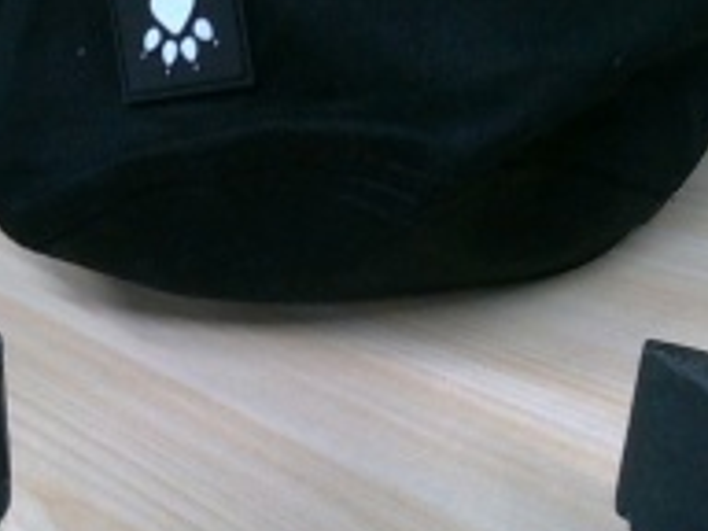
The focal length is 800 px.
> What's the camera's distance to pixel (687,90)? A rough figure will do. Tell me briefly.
Looks like 7 inches.
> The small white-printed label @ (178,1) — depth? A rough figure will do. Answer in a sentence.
It's roughly 6 inches from the lens.
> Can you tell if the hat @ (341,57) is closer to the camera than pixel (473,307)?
Yep.
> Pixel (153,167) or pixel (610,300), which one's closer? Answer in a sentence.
Pixel (153,167) is in front.
